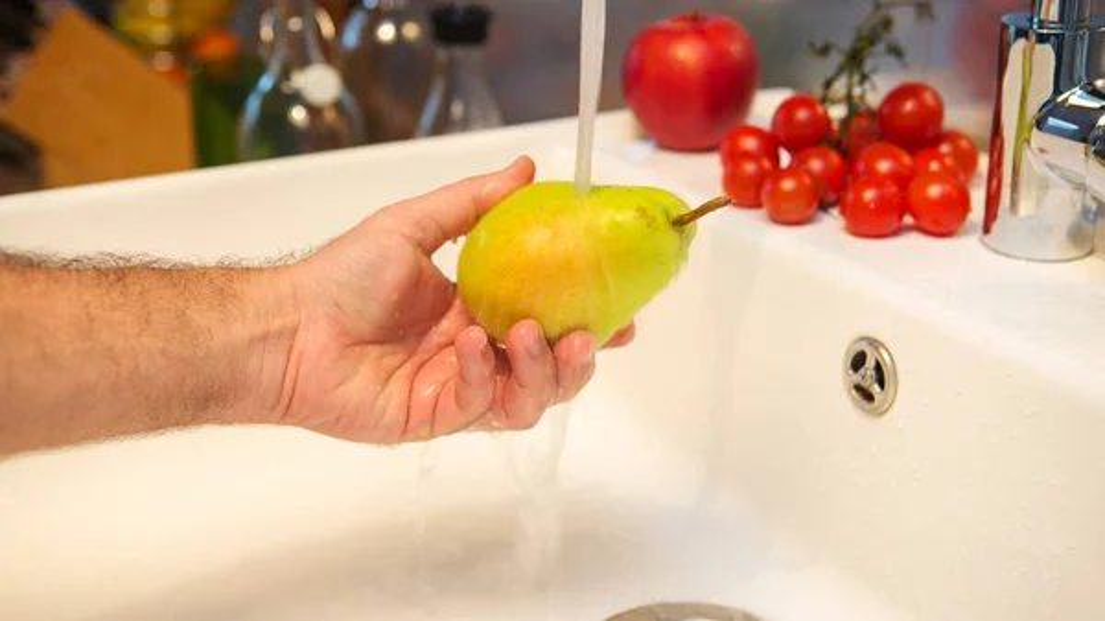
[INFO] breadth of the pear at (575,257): 68 millimeters.
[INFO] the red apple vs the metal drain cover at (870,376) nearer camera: The metal drain cover.
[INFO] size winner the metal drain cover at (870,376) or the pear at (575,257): The pear.
